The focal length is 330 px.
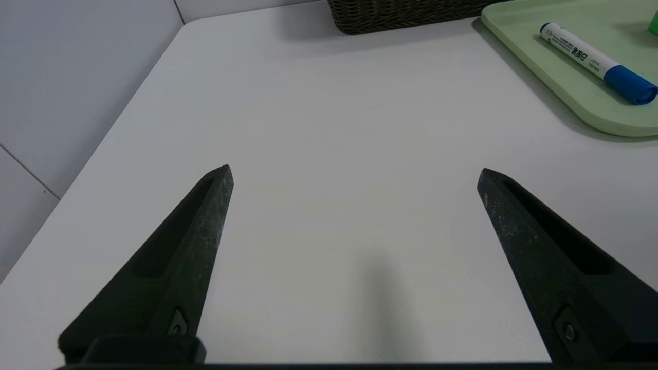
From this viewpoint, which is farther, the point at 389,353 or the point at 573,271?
the point at 389,353

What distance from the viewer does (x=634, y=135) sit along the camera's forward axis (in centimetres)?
23.4

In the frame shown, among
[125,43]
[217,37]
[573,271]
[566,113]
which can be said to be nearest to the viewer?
[573,271]

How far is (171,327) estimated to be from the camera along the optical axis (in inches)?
2.81

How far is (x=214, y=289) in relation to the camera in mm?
196

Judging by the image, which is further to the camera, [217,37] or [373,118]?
[217,37]

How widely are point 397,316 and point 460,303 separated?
1.33 inches

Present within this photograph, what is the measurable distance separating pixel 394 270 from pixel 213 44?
16.81 inches

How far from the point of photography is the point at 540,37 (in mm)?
357

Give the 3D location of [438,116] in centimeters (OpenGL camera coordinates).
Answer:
(9.5, 6.0, -28.4)

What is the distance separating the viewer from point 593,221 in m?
0.194

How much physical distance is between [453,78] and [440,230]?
0.188 metres

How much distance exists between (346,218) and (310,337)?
80 millimetres

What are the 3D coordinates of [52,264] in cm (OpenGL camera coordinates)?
(-19.0, -5.3, -22.6)

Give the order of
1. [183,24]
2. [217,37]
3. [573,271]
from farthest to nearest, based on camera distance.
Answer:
[183,24] → [217,37] → [573,271]

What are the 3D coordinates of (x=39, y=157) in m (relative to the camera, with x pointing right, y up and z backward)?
(-0.238, 0.024, -0.270)

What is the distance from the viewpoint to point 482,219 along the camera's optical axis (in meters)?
0.206

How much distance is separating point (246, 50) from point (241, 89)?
10.6 centimetres

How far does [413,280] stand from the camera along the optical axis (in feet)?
0.604

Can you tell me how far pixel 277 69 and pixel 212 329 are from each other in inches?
11.84

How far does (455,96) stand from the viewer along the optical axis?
0.302 metres

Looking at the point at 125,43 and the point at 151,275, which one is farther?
the point at 125,43

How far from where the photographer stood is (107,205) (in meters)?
0.261
